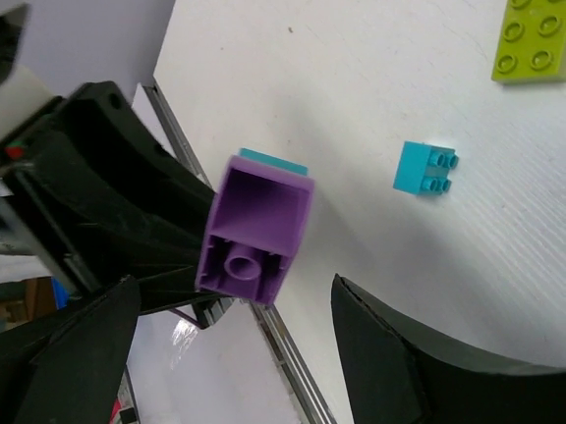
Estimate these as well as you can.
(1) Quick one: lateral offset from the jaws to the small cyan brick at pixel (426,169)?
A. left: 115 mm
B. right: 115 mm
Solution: B
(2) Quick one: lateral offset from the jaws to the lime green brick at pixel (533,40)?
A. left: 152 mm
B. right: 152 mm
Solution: B
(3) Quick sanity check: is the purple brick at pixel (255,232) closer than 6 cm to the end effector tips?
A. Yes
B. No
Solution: A
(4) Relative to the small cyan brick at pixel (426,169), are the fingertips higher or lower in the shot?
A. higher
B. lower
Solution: B
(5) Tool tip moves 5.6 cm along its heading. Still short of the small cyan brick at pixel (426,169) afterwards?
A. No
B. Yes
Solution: B
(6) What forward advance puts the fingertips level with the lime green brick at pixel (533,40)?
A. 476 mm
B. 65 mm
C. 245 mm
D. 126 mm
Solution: D
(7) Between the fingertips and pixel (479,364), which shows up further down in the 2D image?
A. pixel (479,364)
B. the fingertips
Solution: A
